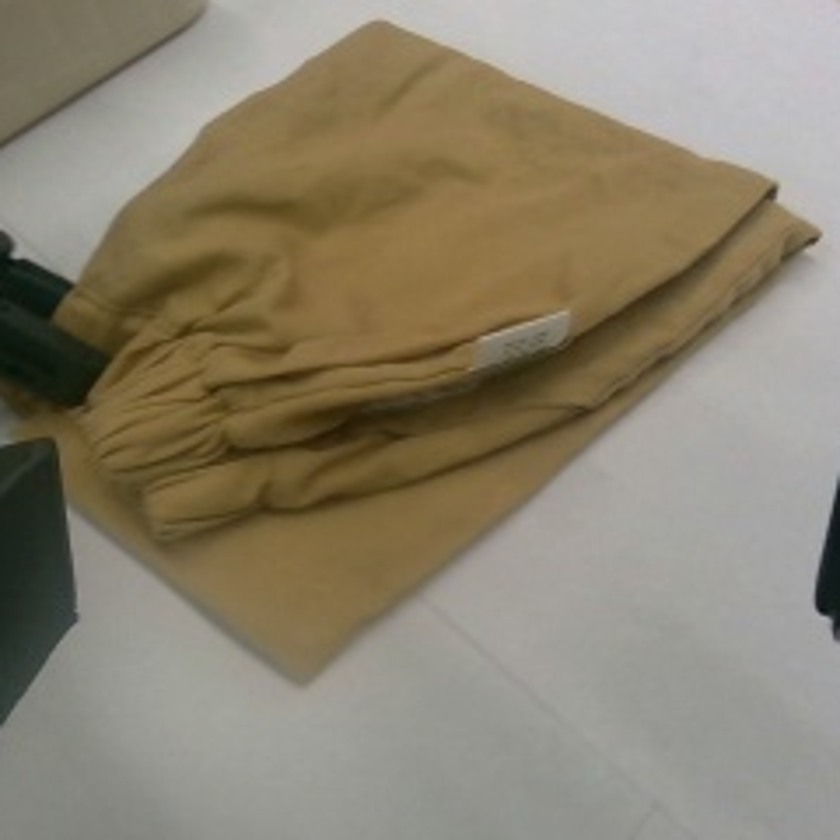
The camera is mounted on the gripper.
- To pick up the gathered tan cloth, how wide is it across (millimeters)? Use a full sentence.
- Side to side, the width of the gathered tan cloth is about 216 millimeters.
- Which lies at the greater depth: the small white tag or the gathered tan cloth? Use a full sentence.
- Of the small white tag and the gathered tan cloth, the one with the larger depth is the gathered tan cloth.
